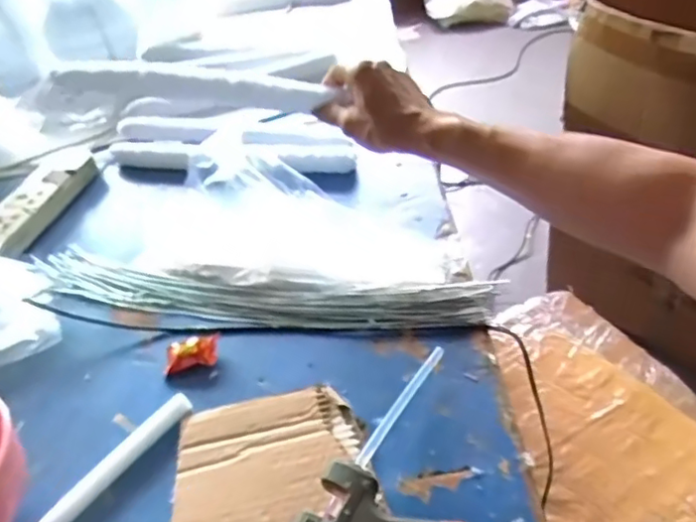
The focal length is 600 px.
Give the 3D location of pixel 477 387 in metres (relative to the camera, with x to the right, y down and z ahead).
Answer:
(0.103, 0.101, 0.473)

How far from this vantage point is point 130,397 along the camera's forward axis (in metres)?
0.527

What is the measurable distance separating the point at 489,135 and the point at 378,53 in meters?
0.698

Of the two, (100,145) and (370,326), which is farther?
(100,145)

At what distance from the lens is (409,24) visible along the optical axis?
102.89 inches

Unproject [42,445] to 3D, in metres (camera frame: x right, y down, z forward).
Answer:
(-0.245, 0.148, 0.506)

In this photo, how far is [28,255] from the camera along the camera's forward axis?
0.682 m

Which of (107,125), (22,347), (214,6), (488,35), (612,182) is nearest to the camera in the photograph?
(612,182)

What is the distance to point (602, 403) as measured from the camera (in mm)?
660

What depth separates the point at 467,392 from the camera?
0.471 metres

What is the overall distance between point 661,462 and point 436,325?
0.979 ft

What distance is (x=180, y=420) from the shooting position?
0.492 m

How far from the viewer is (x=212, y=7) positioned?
1204mm

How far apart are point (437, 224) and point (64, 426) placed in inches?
15.19

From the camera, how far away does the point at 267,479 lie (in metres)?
0.436

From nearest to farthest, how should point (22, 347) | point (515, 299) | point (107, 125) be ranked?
point (22, 347)
point (107, 125)
point (515, 299)

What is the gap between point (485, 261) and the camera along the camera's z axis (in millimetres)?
1505

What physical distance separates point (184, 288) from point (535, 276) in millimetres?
1074

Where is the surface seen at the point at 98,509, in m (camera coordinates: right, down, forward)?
(-0.179, 0.179, 0.450)

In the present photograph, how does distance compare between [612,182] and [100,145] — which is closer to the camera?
[612,182]

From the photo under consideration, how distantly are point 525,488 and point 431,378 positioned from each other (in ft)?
0.370

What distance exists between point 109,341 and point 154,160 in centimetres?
30.5

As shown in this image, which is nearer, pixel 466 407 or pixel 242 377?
pixel 466 407
